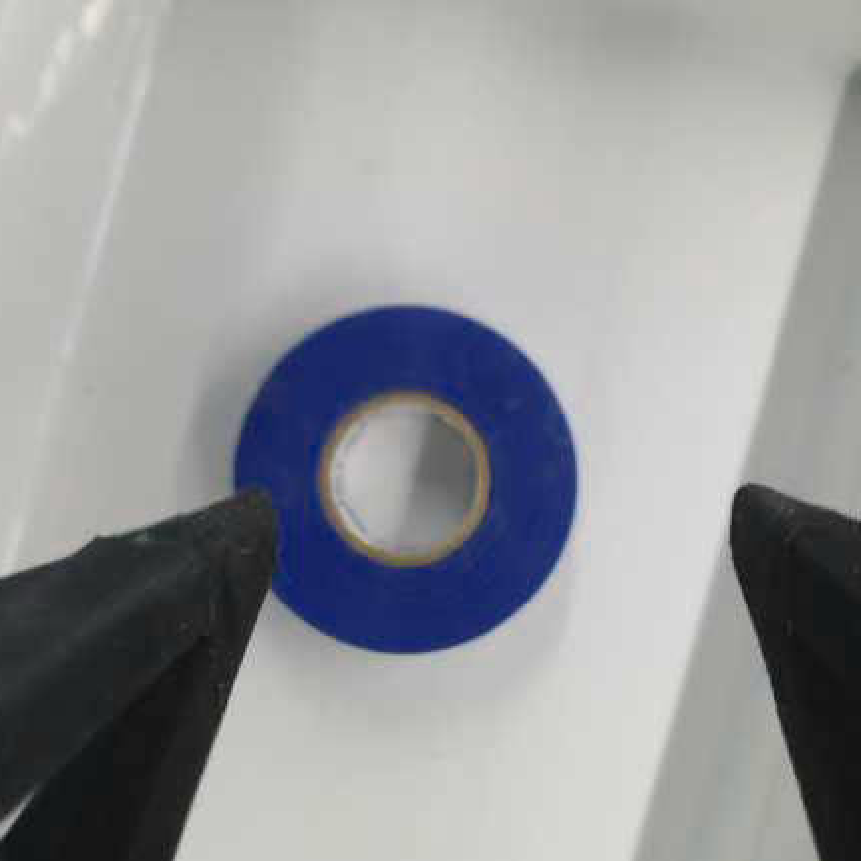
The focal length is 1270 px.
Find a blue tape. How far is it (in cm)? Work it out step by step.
Location: (368, 605)
Edge pixels: (349, 316), (471, 638)
Size in the image = √((471 - 349)² + (638 - 316)²) = 344 px
Actual size ≈ 7.5 cm
Depth = focal length × actual size / size in the image = 1270 × 7.5 / 344 = 27.7 cm
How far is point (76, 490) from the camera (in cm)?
30.1
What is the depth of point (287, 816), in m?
0.298
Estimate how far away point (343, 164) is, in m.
0.302
